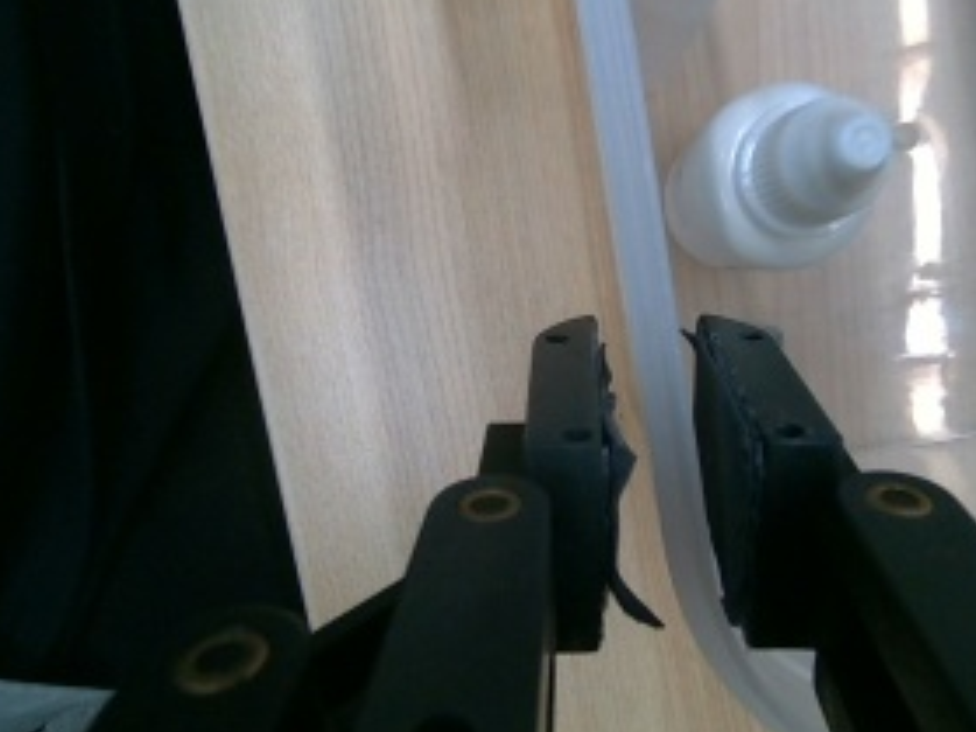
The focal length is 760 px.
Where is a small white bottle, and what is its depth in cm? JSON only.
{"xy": [771, 183], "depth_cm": 10.7}
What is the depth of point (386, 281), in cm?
17.6
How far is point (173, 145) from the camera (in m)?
0.203
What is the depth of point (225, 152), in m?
0.172
